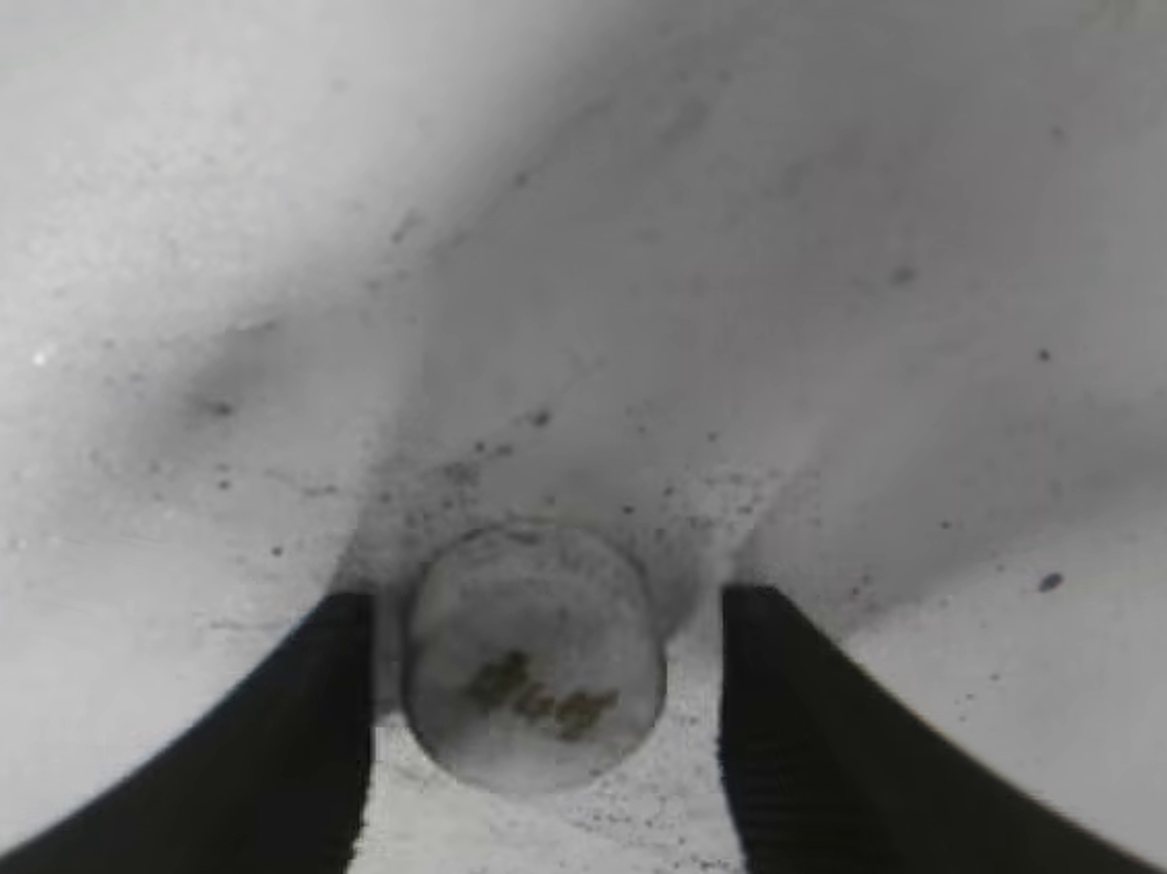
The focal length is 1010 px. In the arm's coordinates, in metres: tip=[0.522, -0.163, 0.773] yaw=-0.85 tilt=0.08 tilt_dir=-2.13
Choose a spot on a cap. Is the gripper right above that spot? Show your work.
Cap: at (531, 658)
Spot straight below the gripper: (550, 670)
Offset right in the image ≈ -0.002 m
Offset up in the image ≈ 0.013 m
Image right, in the arm's axes = (cos(yaw), sin(yaw)) = (cos(-0.85), sin(-0.85)) = (0.660, -0.751)
Image up, in the arm's axes = (-sin(yaw), cos(yaw)) = (0.751, 0.660)
Move = offset right × image right + offset up × image up = -0.002 × (0.660, -0.751) + 0.013 × (0.751, 0.660) = (0.008, 0.010) m
Goal = tip + move = (0.522, -0.163) + (0.008, 0.010) = (0.530, -0.153) m
Distance to move = √(0.008² + 0.010²) = 0.013 m
Lined up (within 0.02 m)? 0.013 < 0.02, so yes
